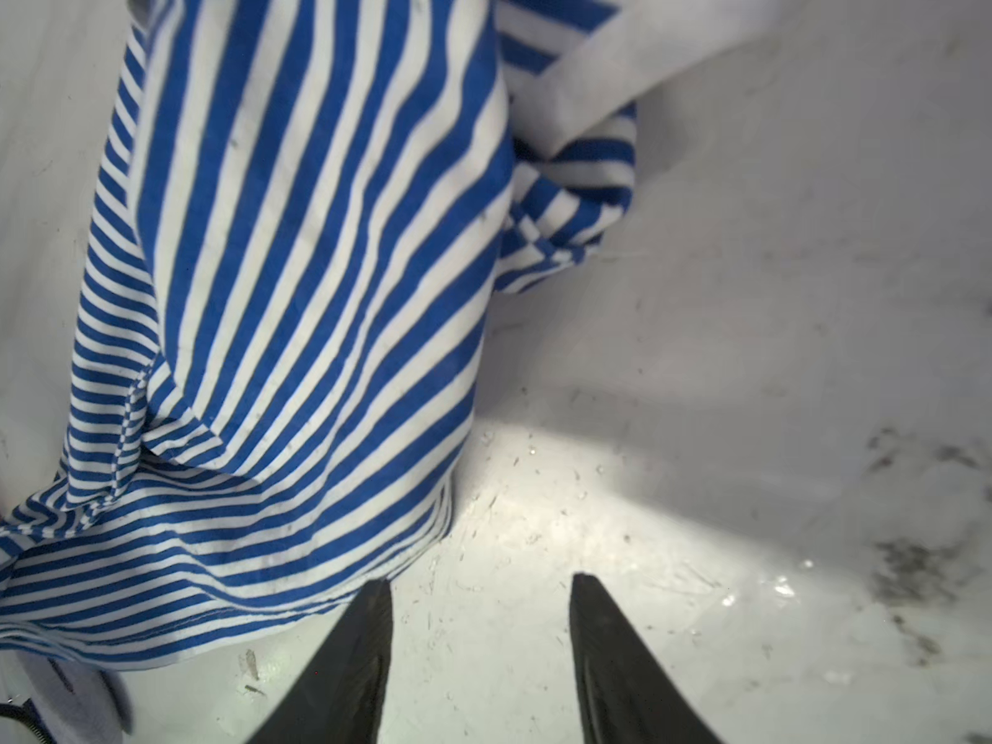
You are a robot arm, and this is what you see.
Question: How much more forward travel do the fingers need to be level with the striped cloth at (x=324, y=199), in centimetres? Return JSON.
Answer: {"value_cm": 3.4}

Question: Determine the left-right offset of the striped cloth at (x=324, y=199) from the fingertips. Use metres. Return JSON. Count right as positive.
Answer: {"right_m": -0.032}

